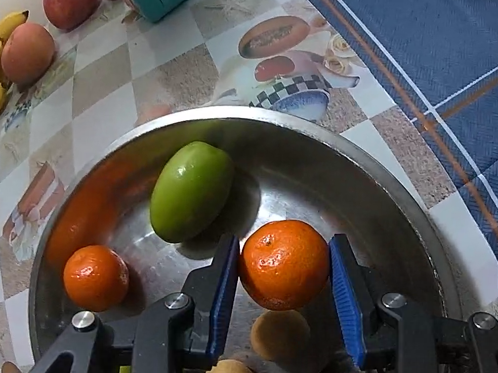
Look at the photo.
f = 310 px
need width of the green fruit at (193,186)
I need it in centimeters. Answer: My estimate is 3.6 cm.
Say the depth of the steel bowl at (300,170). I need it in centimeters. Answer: 15.5 cm, roughly.
